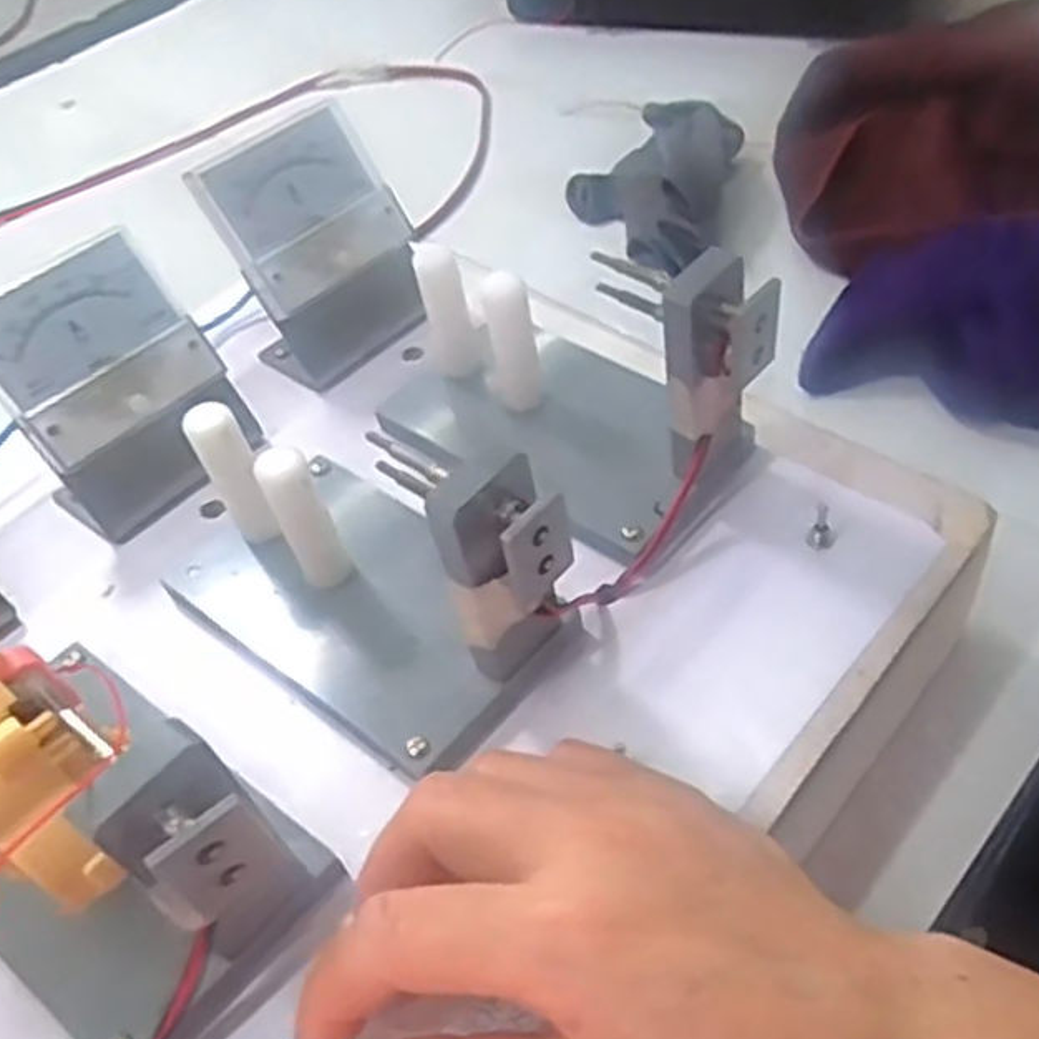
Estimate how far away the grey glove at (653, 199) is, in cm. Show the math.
Opposite edges: (589, 225), (714, 104)
True size ≈ 9.4 cm
Apparent size = √((714 - 589)² + (225 - 104)²) = 174 px
Focal length ≈ 1040 px
Distance = focal length × true size / apparent size = 1040 × 9.4 / 174 = 56.2 cm
